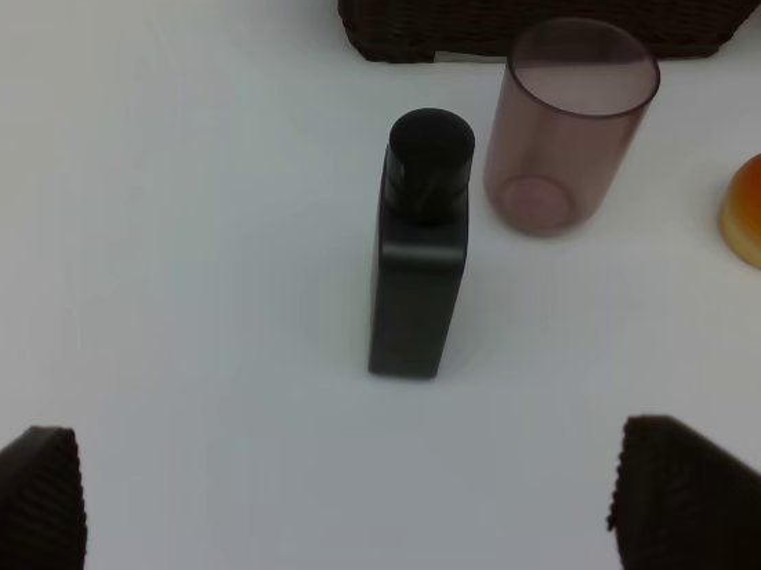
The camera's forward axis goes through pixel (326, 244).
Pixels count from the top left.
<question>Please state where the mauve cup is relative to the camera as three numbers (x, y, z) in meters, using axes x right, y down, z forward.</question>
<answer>(0.104, -0.052, 0.361)</answer>
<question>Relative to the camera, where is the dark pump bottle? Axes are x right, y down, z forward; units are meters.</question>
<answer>(0.037, 0.001, 0.313)</answer>
